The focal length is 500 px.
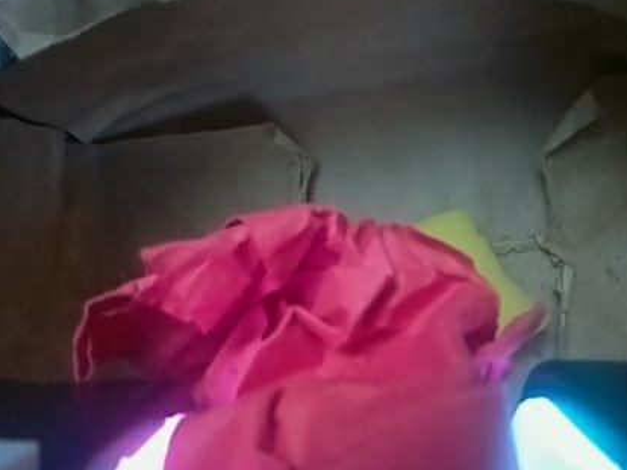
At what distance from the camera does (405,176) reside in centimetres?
20.6

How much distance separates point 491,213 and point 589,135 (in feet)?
0.15

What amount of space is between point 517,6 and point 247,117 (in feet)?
0.37

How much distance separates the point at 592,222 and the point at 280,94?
0.445 ft

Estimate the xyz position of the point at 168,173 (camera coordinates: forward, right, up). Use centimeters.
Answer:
(21.9, -6.3, 2.7)

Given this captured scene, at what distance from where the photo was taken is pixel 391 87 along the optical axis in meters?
0.20

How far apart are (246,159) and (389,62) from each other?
7.1cm

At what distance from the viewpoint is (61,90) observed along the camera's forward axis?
0.562 ft

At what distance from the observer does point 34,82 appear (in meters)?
0.16

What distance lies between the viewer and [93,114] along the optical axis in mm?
199

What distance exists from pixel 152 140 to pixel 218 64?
0.05m

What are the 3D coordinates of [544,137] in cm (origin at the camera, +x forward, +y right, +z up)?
(19.4, 9.2, 3.9)

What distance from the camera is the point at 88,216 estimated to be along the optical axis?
22.1 centimetres

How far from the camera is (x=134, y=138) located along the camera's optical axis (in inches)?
8.73

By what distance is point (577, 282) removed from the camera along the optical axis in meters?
0.19

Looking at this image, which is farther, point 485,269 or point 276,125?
point 276,125

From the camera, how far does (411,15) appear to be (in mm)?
178

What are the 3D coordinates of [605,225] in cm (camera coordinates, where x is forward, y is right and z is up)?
(18.7, 11.3, 0.4)

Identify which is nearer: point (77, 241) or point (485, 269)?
point (485, 269)

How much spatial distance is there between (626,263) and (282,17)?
159 mm
